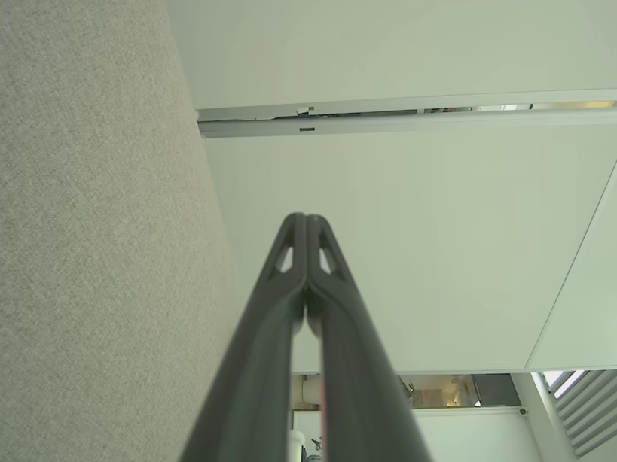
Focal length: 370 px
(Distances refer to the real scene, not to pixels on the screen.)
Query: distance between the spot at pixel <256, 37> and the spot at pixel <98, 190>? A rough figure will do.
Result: Approx. 600 millimeters.
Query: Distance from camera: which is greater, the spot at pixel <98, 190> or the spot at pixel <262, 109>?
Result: The spot at pixel <262, 109>.
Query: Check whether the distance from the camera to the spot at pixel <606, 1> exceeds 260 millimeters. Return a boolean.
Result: True
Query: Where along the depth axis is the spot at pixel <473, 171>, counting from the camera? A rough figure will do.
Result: Approx. 885 millimeters.
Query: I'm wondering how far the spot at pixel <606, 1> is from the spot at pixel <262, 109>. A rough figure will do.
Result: Approx. 689 millimeters.
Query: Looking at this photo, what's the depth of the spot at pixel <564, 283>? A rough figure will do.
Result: Approx. 1083 millimeters.
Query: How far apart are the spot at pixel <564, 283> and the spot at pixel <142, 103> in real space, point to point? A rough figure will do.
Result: Approx. 1213 millimeters.
